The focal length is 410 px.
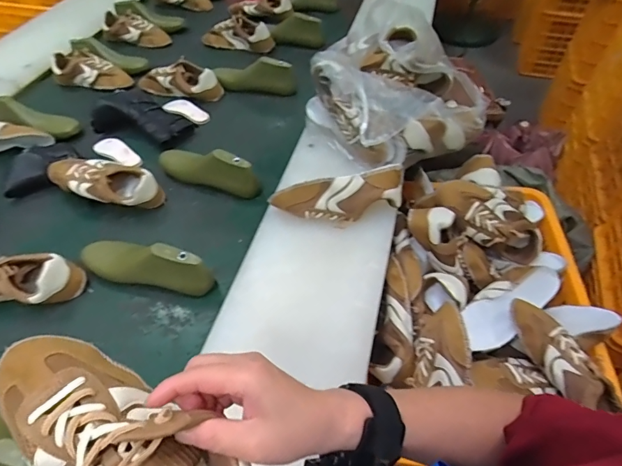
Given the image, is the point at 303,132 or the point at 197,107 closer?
the point at 303,132

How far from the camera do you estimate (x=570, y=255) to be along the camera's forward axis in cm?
82.8

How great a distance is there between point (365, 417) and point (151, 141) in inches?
34.76

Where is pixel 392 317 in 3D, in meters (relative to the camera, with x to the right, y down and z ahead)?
(0.143, 0.147, 0.709)

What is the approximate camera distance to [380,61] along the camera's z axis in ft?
2.733

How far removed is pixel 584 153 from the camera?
1718mm

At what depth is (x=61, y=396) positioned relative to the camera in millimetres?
280

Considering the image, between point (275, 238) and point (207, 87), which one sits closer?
point (275, 238)

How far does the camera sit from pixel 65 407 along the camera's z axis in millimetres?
275

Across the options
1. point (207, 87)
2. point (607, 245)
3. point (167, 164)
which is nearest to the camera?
point (167, 164)

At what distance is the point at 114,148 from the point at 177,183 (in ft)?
0.708

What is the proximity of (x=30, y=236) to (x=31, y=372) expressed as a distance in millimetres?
667

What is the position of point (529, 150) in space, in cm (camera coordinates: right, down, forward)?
(113.2, -42.8, 210.5)

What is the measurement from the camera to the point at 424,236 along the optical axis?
0.749 meters

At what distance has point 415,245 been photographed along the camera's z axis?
0.791m

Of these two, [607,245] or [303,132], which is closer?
[303,132]

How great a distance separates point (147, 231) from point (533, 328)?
0.733 meters

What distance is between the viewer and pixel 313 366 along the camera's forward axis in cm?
59.1

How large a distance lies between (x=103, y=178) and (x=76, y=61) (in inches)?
22.92

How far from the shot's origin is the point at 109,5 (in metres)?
1.417

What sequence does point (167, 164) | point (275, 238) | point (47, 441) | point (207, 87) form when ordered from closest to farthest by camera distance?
point (47, 441)
point (275, 238)
point (167, 164)
point (207, 87)

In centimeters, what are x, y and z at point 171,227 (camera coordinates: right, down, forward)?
(-28.4, -1.1, 83.1)

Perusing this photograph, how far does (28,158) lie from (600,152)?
1.895m
